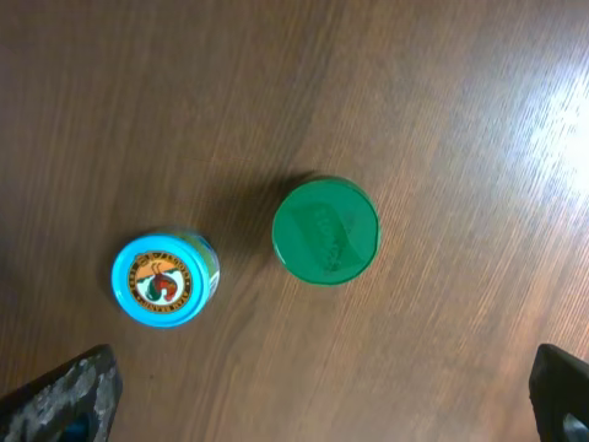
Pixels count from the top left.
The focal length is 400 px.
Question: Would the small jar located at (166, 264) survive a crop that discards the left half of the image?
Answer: no

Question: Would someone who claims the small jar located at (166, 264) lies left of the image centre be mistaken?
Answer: no

